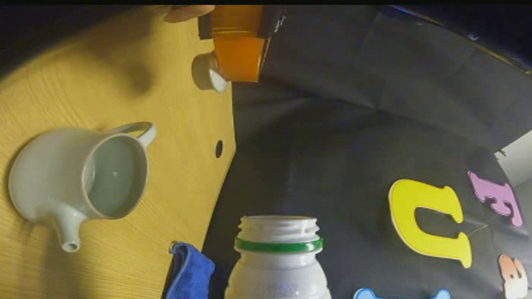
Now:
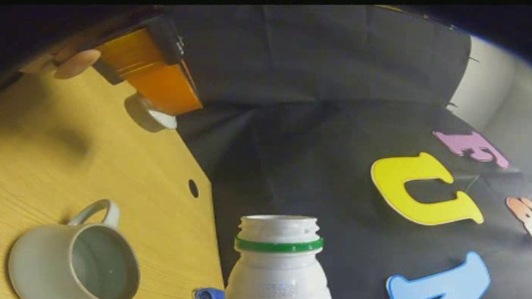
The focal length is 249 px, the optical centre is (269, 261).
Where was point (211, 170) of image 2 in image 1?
[242, 138]
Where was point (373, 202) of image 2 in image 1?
[378, 215]
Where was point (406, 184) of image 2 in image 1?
[417, 209]
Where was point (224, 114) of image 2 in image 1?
[280, 94]
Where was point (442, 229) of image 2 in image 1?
[429, 261]
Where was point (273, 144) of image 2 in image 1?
[311, 132]
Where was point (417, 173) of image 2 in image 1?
[433, 203]
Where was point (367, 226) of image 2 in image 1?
[363, 235]
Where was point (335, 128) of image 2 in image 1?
[375, 137]
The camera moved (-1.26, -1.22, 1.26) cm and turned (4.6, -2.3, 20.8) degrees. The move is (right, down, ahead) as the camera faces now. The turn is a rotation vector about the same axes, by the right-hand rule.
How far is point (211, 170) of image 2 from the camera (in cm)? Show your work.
In image 1: (242, 138)
Lens distortion: too large to triangulate
Depth: about 63.3 cm
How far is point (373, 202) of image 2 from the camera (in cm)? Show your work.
In image 1: (378, 215)
Lens distortion: too large to triangulate
Depth: about 56.0 cm
